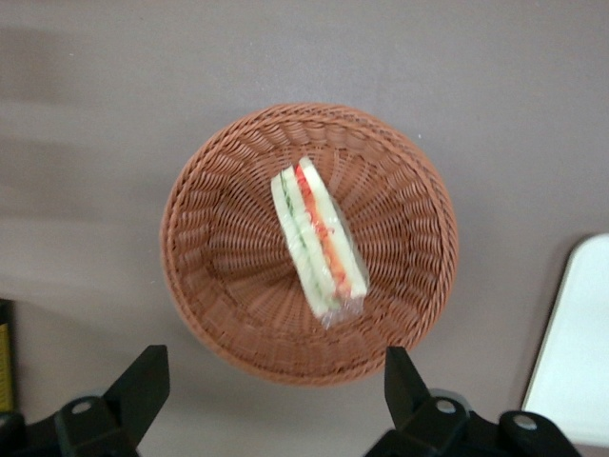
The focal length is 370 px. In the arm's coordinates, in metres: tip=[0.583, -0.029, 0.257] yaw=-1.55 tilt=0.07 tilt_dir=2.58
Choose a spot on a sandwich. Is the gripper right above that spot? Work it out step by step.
Sandwich: pixel (317, 238)
Going straight down, the gripper lands at: (298, 255)
Gap right in the picture ≈ 0.015 m
Gap up in the picture ≈ 0.014 m
Picture right, in the arm's axes = (cos(yaw), sin(yaw)) = (cos(-1.55), sin(-1.55)) = (0.021, -1.000)
Picture up, in the arm's axes = (-sin(yaw), cos(yaw)) = (1.000, 0.021)
Move = gap right · picture right + gap up · picture up = 0.015 · (0.021, -1.000) + 0.014 · (1.000, 0.021) = (0.014, -0.015) m
Target = tip + move = (0.583, -0.029) + (0.014, -0.015) = (0.597, -0.044) m
Length of the move = √(0.014² + (-0.015)²) = 0.021 m
Lined up (within 0.02 m)? 0.021 ≥ 0.02, so no
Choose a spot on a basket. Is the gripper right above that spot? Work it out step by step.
Basket: pixel (220, 248)
Going straight down, the gripper lands at: (298, 255)
Gap right in the picture ≈ -0.093 m
Gap up in the picture ≈ -0.020 m
Picture right, in the arm's axes = (cos(yaw), sin(yaw)) = (cos(-1.55), sin(-1.55)) = (0.021, -1.000)
Picture up, in the arm's axes = (-sin(yaw), cos(yaw)) = (1.000, 0.021)
Move = gap right · picture right + gap up · picture up = -0.093 · (0.021, -1.000) + (-0.020) · (1.000, 0.021) = (-0.022, 0.093) m
Target = tip + move = (0.583, -0.029) + (-0.022, 0.093) = (0.561, 0.064) m
Length of the move = √((-0.022)² + 0.093²) = 0.096 m
Lined up (within 0.02 m)? 0.096 ≥ 0.02, so no
